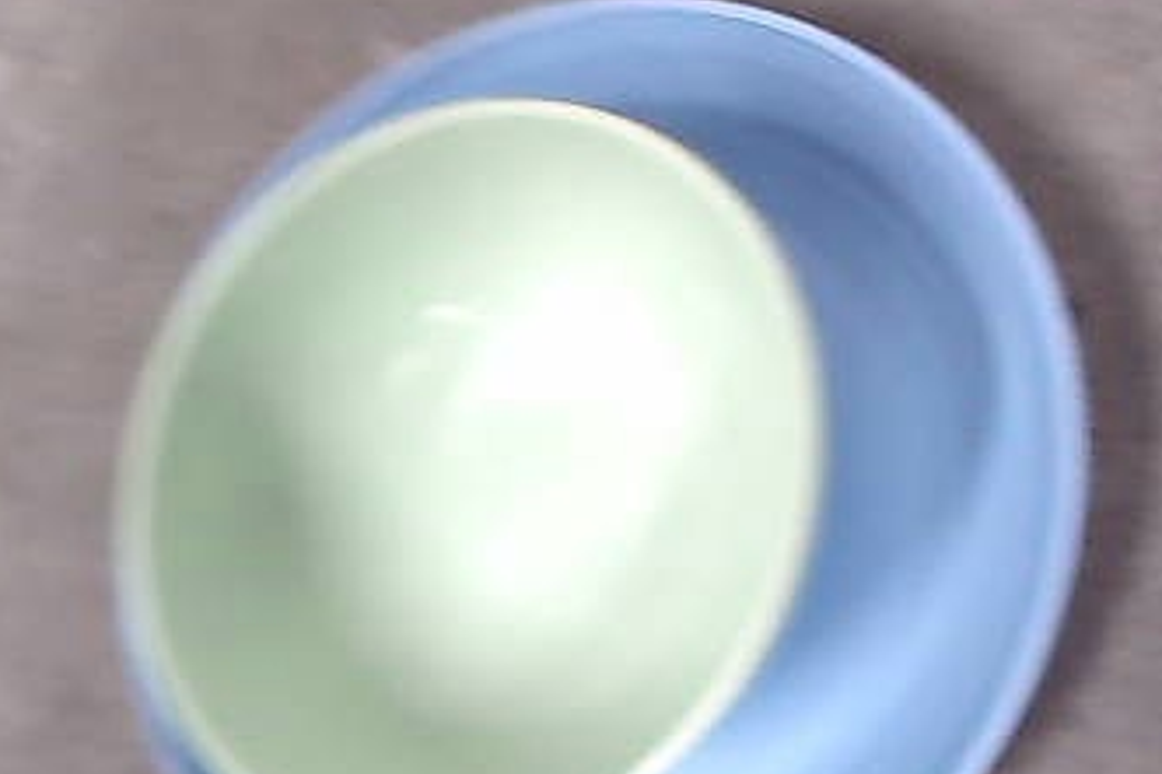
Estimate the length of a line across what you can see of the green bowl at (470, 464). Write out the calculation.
Physical size: about 13.9 cm
Edge pixels: (164, 707), (775, 249)
Apparent size = sqrt((775 - 164)^2 + (707 - 249)^2) = 764 px
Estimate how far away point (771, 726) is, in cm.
30.2
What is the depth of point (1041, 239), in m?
0.300
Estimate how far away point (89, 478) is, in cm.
38.4
